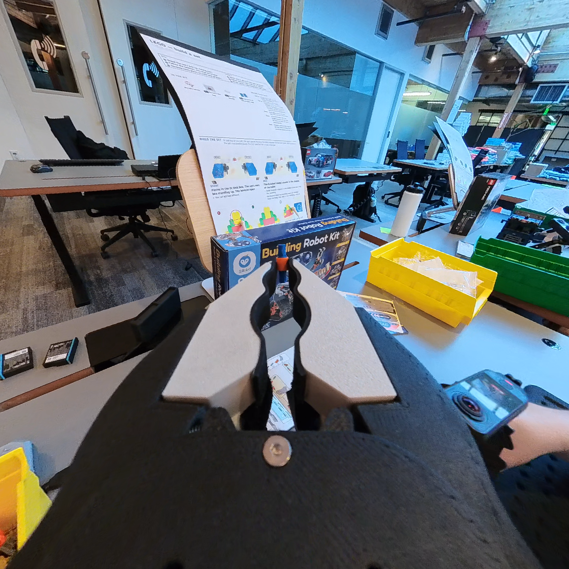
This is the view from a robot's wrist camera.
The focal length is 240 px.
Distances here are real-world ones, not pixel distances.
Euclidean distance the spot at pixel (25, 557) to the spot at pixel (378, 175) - 3.46m.
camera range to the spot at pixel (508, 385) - 0.24m.
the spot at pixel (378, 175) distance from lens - 2.96m.
